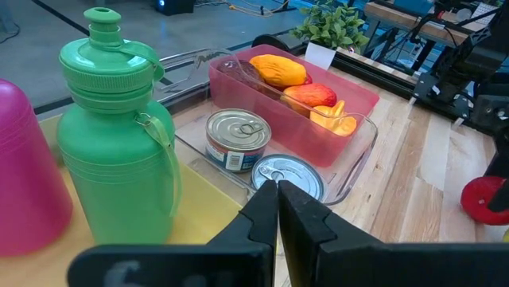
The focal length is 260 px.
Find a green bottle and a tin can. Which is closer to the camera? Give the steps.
Green bottle: at (115, 136), depth: about 15.5 cm
Tin can: at (239, 132), depth: about 33.9 cm
Comparison: 15.5 < 33.9
Closer: green bottle
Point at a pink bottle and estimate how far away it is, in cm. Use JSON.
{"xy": [36, 204], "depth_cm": 20.2}
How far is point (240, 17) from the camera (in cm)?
394.0
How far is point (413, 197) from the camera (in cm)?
37.5
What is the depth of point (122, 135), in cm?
15.7
